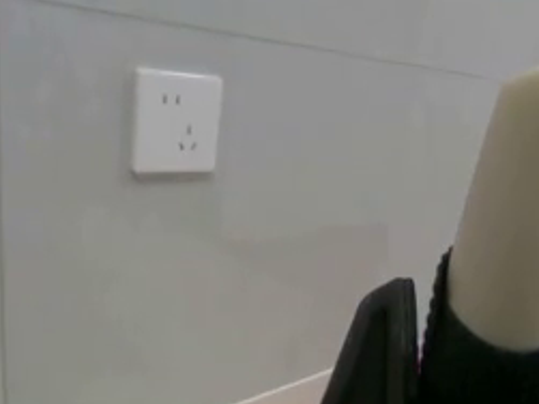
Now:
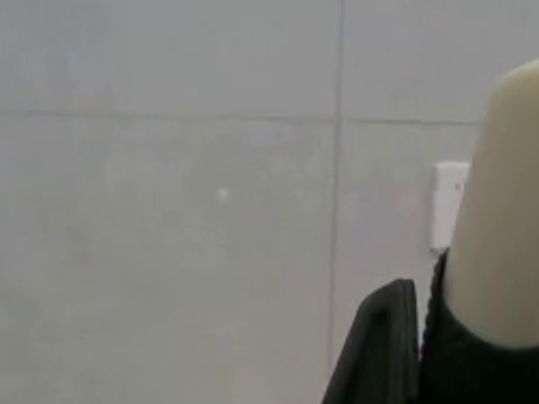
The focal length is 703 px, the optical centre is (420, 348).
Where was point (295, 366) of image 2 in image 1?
out of view
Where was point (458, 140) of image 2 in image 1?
[166, 43]
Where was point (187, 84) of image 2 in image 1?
out of view
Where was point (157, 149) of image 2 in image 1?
out of view
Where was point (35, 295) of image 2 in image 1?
out of view
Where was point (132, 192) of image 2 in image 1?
out of view
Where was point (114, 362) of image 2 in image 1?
out of view
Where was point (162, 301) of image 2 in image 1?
out of view
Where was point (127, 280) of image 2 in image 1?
out of view
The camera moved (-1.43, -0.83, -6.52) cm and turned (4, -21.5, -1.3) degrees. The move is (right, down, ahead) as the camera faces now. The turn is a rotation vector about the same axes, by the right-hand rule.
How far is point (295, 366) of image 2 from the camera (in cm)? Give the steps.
In image 1: out of view, so can't triangulate
Depth by eye ≈ 66.7 cm
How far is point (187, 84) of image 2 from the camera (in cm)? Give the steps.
In image 1: out of view, so can't triangulate
Depth by eye ≈ 52.7 cm
